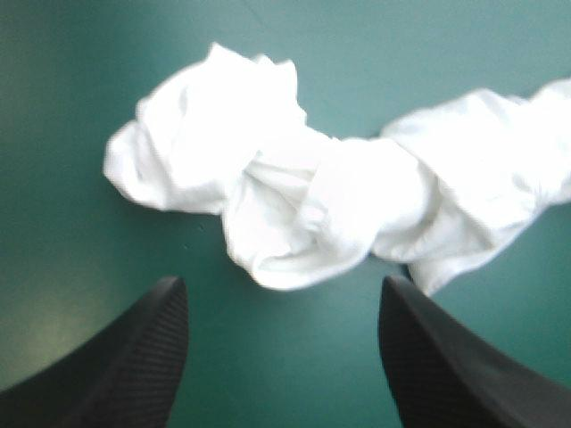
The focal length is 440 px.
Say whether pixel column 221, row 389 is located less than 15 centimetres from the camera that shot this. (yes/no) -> no
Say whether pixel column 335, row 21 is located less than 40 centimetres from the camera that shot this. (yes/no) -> yes
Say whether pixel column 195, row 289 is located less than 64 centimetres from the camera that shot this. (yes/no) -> yes
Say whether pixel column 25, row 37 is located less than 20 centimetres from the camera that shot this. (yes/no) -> no
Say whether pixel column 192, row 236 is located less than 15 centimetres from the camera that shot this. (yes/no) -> no
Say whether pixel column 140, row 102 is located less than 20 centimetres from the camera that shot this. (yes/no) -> no
